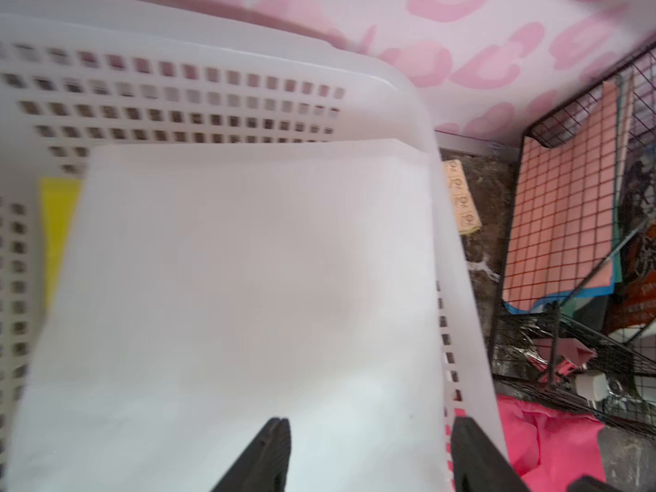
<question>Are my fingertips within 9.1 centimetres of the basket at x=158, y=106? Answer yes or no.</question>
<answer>no</answer>
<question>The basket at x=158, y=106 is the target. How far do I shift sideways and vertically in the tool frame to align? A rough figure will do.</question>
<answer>5 inches to the left; 3 inches up</answer>
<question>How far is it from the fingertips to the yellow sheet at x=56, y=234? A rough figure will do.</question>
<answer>~8 inches</answer>
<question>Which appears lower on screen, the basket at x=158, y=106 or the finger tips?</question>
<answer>the finger tips</answer>
